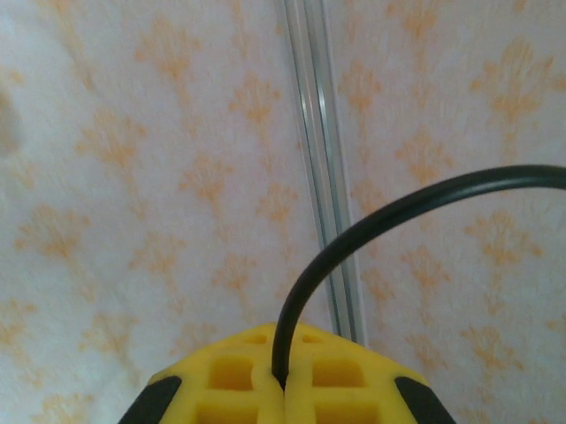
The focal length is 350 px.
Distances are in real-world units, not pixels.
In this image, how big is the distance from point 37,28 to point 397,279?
411mm

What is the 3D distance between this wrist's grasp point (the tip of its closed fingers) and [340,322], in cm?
43.2

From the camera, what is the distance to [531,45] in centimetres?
21.0

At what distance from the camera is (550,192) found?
23.3 cm

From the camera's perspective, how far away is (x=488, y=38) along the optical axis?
0.749ft

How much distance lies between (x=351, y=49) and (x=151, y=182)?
0.749 feet

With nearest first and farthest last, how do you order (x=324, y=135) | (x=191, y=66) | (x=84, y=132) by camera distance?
(x=84, y=132) → (x=191, y=66) → (x=324, y=135)

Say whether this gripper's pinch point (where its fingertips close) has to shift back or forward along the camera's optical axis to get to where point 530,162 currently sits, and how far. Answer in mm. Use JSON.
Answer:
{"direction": "forward", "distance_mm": 143}

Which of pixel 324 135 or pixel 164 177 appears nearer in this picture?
pixel 164 177

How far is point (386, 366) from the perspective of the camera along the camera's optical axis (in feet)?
0.219

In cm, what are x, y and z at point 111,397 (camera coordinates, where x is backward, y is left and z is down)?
(-36.9, 18.8, 20.3)

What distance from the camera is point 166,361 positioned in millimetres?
393

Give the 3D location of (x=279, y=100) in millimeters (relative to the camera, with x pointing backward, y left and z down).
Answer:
(-374, 8, -118)

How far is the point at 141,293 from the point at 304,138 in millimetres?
241

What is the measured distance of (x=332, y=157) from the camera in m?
0.393

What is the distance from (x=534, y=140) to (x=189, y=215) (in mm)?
301

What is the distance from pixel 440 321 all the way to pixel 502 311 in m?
0.081

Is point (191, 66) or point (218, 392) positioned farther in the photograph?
point (191, 66)

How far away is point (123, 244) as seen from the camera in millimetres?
331

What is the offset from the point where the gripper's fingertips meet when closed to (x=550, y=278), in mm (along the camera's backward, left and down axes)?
(-162, -197, 17)

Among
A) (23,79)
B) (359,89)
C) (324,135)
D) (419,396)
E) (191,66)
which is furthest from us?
(324,135)

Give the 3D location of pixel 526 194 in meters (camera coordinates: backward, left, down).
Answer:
(-0.247, -0.173, -0.010)

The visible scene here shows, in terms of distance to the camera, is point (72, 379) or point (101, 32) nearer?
point (101, 32)

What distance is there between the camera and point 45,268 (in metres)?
0.301

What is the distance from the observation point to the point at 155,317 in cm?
37.0

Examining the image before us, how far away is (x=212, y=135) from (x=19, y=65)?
0.158 m

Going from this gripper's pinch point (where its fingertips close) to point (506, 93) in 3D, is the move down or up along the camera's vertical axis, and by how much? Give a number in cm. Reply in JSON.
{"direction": "up", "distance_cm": 11.4}
